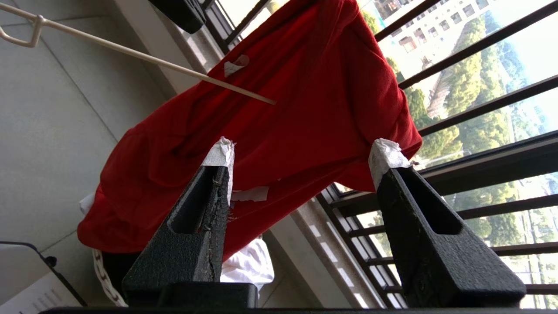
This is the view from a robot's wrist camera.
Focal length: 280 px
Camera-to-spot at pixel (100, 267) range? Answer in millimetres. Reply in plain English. The picture puts the spot at pixel (100, 267) at a depth of 519mm.
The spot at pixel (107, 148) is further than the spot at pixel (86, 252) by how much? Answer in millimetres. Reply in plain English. The front-to-back separation from the spot at pixel (86, 252) back to the spot at pixel (107, 148) is 134mm.
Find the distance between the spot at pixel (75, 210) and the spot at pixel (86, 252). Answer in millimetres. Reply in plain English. The vector from the spot at pixel (75, 210) to the spot at pixel (86, 252) has a length of 124mm.
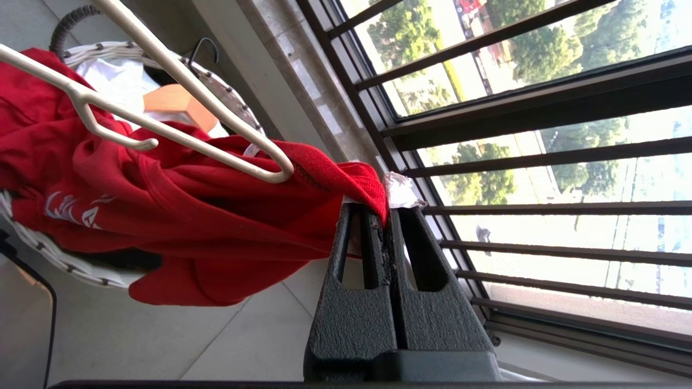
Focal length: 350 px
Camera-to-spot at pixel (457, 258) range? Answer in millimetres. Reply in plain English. The picture puts the spot at pixel (457, 258) at a depth of 1379mm.
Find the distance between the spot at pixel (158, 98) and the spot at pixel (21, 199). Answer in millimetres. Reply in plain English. The vector from the spot at pixel (158, 98) to the spot at pixel (21, 199) has a length of 221mm.
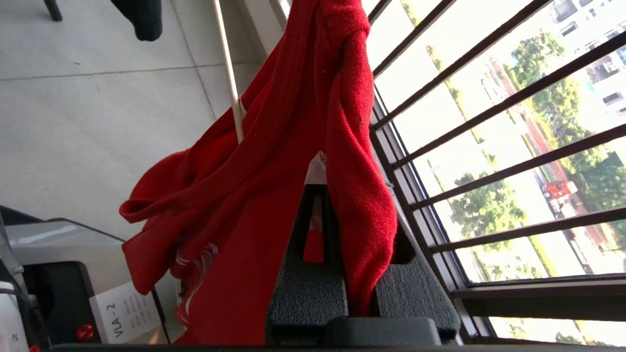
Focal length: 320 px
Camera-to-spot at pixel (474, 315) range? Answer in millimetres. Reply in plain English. The picture puts the spot at pixel (474, 315) at a depth of 895mm.
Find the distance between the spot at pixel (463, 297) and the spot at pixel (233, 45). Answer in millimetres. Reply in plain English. The vector from the spot at pixel (463, 297) to the spot at pixel (233, 45) has a length of 1191mm.
